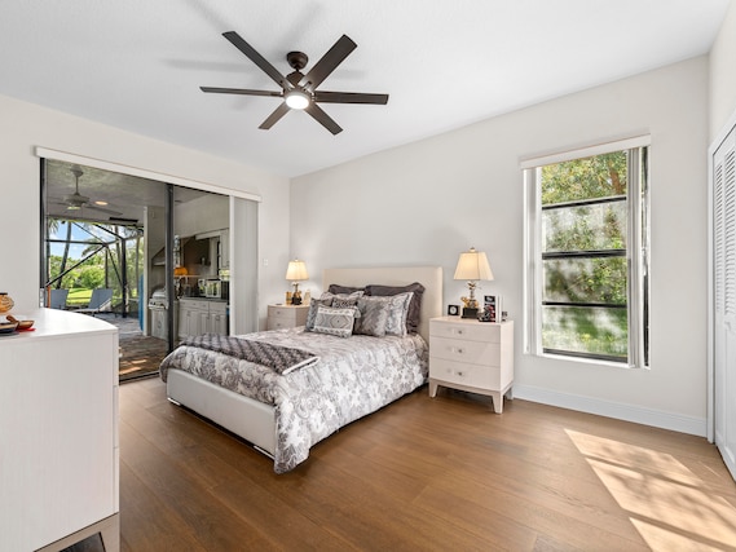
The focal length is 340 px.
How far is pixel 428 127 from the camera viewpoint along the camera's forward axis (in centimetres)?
363

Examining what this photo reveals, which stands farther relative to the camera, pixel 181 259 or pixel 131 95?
pixel 181 259

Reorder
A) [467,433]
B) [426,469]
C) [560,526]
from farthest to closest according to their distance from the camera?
[467,433] → [426,469] → [560,526]

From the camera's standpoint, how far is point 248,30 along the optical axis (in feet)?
7.05

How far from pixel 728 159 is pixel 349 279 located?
11.1ft

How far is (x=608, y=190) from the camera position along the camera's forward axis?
304cm

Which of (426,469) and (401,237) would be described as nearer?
(426,469)

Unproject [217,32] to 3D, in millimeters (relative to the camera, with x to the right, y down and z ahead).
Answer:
(-986, -1590, 2171)

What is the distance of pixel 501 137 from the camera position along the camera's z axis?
3413mm

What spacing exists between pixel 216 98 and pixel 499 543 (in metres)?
3.63

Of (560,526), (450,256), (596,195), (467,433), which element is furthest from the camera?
(450,256)

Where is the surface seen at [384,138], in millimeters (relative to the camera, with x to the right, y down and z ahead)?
(182, -1573, 3912)

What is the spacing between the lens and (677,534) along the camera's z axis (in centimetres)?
160

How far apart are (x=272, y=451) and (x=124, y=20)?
9.29 feet

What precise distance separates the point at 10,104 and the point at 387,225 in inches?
148

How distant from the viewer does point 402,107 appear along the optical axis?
3190 millimetres

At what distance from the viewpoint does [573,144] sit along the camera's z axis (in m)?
3.07

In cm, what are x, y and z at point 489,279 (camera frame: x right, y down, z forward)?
(113, 4, 326)

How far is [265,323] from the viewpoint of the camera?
16.2 feet

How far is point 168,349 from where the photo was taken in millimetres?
4265

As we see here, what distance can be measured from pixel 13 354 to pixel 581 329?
378 cm

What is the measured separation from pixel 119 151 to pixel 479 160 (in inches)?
148

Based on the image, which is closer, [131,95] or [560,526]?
[560,526]
